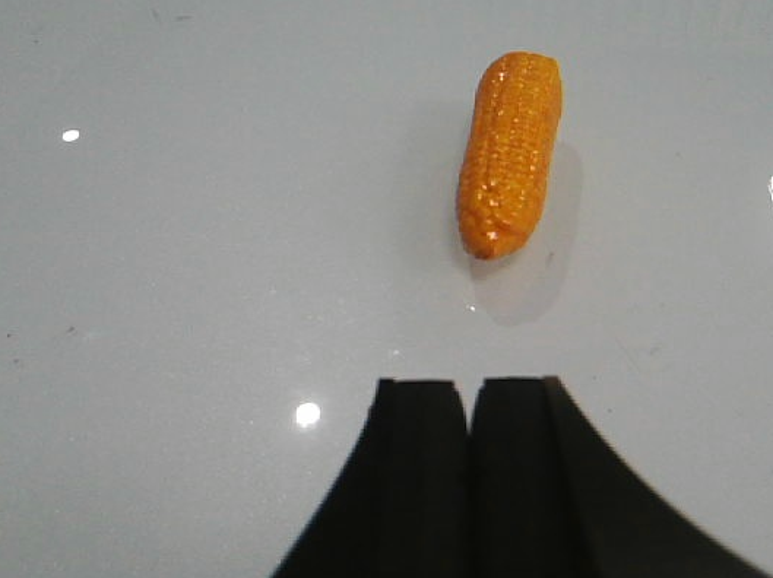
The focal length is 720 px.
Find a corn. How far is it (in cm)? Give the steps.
Position in the image: (510, 152)
Edges: (466, 149), (551, 164)
Span in pixels = √((551 - 466)² + (164 - 149)²) = 86 px
Real span ≈ 3.9 cm
Depth = focal length · real span / span in pixels = 720 · 3.9 / 86 = 32.7 cm
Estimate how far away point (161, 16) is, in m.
0.490
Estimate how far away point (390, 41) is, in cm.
46.7
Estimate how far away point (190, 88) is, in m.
0.423
